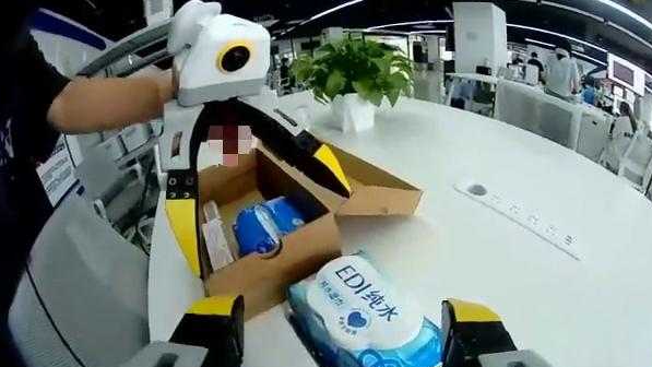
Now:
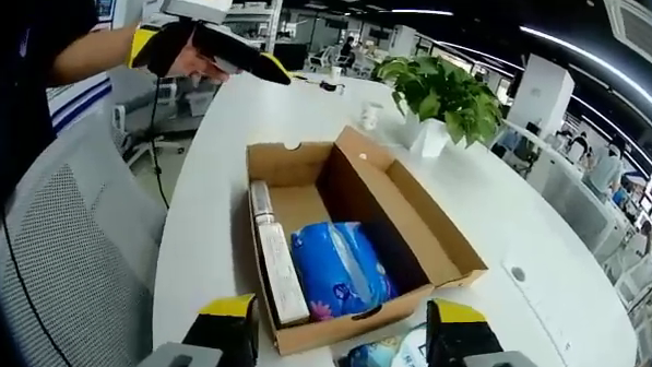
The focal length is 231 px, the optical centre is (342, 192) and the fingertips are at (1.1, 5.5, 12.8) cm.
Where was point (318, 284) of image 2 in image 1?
[248, 249]
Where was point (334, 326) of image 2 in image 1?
[248, 268]
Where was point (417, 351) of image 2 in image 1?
[335, 276]
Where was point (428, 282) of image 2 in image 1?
[327, 211]
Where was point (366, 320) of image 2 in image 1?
[280, 260]
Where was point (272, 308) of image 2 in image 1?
[208, 268]
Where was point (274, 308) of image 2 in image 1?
[210, 268]
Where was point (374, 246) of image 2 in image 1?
[295, 209]
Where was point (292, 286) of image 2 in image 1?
[224, 254]
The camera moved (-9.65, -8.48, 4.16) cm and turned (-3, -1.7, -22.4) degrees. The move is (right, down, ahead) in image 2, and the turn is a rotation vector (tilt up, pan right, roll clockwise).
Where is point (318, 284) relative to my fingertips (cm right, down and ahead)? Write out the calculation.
In image 1: (248, 249)
Lens distortion: small
Corrected for the turn = (248, 249) rotated by (3, 1.7, 22.4) degrees = (244, 198)
Shift in y = 198 − 284 = -86 px
Pixels from centre = 198 − 192 = 6 px
Depth = (focal length × move down − pixels from centre × move ahead) ÷ shift = (231 × (-8.48) − 6 × 4.16) ÷ (-86) = (-1958.88 − 24.96) ÷ (-86) = -1983.84 ÷ (-86) = 23.1 cm
Right of the camera ≈ -2.5 cm
Down from the camera ≈ 9.7 cm
Offset = (right, down, depth) − fingertips = (-2.5, 9.7, 23.1) − (1.1, 5.5, 12.8) = (-3.6, 4.2, 10.3) cm
Between the fingers? no
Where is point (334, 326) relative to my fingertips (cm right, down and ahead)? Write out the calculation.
In image 1: (248, 268)
Lens distortion: too large to triangulate
Depth by eye ≈ 16.4 cm
Right of the camera ≈ -0.6 cm
Down from the camera ≈ 10.7 cm
Offset = (right, down, depth) − fingertips = (-0.6, 10.7, 16.4) − (1.1, 5.5, 12.8) = (-1.7, 5.2, 3.6) cm
Between the fingers? no
